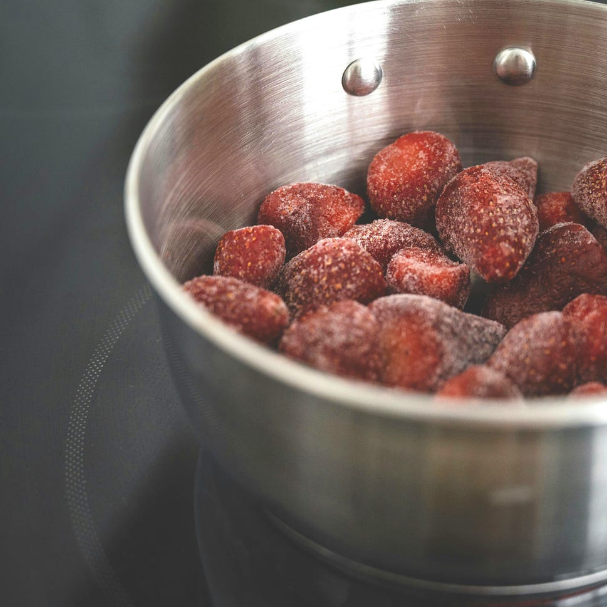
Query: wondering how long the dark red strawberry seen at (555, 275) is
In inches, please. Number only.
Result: 1.5
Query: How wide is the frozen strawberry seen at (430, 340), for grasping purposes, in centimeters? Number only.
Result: 2.9
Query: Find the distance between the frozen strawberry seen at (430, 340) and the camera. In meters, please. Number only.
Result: 0.298
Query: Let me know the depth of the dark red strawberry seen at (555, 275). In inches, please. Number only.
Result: 13.5
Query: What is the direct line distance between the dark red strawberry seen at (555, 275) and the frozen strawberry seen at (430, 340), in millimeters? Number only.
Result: 60
